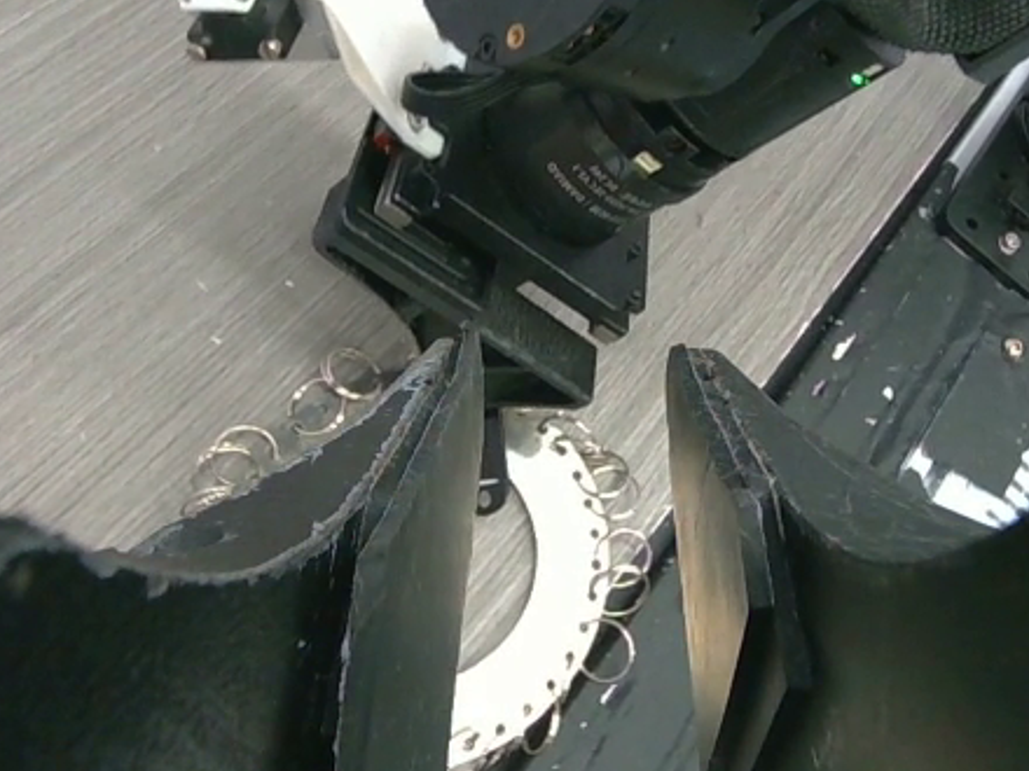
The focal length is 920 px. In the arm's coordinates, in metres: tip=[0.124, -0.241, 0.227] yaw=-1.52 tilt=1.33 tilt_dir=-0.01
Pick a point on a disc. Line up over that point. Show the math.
Disc: pixel (543, 606)
Where the gripper would land: (434, 553)
Offset right in the picture ≈ 0.041 m
Offset up in the picture ≈ -0.018 m
Picture right, in the arm's axes = (cos(yaw), sin(yaw)) = (cos(-1.52), sin(-1.52)) = (0.051, -0.999)
Picture up, in the arm's axes = (-sin(yaw), cos(yaw)) = (0.999, 0.051)
Move = offset right × picture right + offset up × picture up = 0.041 × (0.051, -0.999) + (-0.018) × (0.999, 0.051) = (-0.016, -0.042) m
New position = tip + move = (0.124, -0.241) + (-0.016, -0.042) = (0.108, -0.283) m
Length of the move = √((-0.016)² + (-0.042)²) = 0.045 m
Lined up to begin with (within 0.02 m)? 0.045 ≥ 0.02, so no
